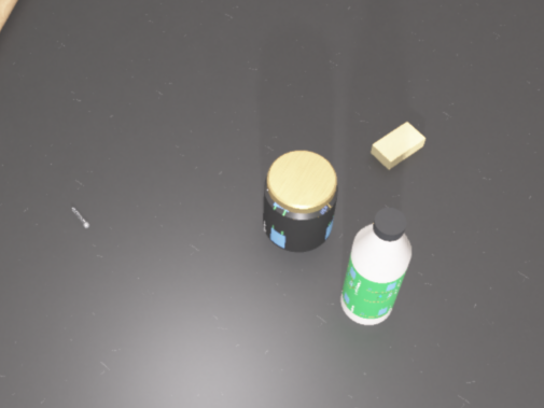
1. which one is more distant the bottle at (376,268) or the block at (398,145)
Tell me briefly.
The block, by depth.
2. Could you tell me how far apart the block at (398,145) and the jar at (300,200) really are? Tell me briefly.
Straight line: 8.0 in.
3. From the camera, how far is the point at (421,272)? Answer in a sentence.
It's 35.6 in away.
4. As seen in the photo, which lies farther from the camera: the point at (60,36) or the jar at (300,200)? Answer in a sentence.
The point at (60,36) sits farther back.
